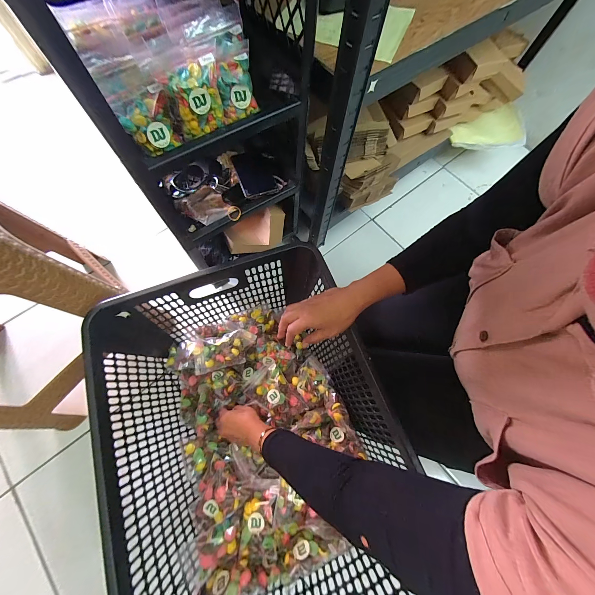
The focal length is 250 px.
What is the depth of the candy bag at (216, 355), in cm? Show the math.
Edges: (167, 365), (255, 341)
True size ≈ 21.1 cm
Size in pixels = √((255 - 167)² + (365 - 341)²) = 91 px
Distance from the camera = focal length · true size / size in pixels = 250 · 21.1 / 91 = 58.0 cm
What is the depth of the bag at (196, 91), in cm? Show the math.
Edges: (190, 60), (207, 134)
True size ≈ 10.4 cm
Size in pixels = √((207 - 190)² + (134 - 60)²) = 76 px
Distance from the camera = focal length · true size / size in pixels = 250 · 10.4 / 76 = 34.2 cm
